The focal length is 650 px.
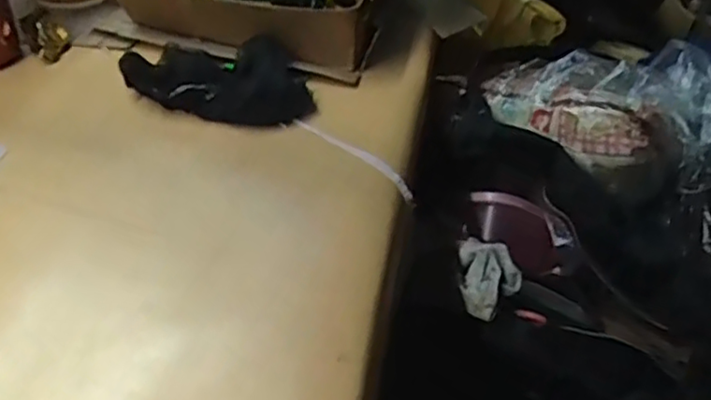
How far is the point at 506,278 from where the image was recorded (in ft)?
1.710

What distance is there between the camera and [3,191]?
436 mm

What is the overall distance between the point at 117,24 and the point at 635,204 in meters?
0.493

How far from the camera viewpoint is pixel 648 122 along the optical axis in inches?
22.06

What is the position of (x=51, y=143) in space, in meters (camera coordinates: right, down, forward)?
(-0.224, -0.042, 0.480)

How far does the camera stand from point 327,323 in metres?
0.374

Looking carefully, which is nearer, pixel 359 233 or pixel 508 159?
pixel 359 233

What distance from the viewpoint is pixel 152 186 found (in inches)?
17.73

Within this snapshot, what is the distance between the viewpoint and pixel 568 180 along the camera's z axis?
23.14 inches

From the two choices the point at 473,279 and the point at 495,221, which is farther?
the point at 495,221

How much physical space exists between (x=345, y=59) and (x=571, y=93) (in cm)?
21.6

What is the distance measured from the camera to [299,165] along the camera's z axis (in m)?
0.469

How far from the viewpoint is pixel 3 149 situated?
0.465 metres

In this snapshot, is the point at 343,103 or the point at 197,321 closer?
the point at 197,321

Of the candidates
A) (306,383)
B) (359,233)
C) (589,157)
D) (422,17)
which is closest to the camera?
(306,383)

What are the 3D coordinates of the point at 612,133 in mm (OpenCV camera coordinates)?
(224, -58, 568)

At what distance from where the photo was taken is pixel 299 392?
0.339 metres

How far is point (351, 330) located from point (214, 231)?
111 mm

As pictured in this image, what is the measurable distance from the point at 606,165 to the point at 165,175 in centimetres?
38.3

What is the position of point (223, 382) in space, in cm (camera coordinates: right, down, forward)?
(-6.9, 9.5, 33.8)

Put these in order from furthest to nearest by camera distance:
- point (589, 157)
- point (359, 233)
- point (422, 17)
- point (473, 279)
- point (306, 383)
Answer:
point (422, 17) → point (589, 157) → point (473, 279) → point (359, 233) → point (306, 383)

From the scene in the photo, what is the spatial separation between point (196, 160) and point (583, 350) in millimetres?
358

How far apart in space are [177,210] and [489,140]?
29.6 centimetres
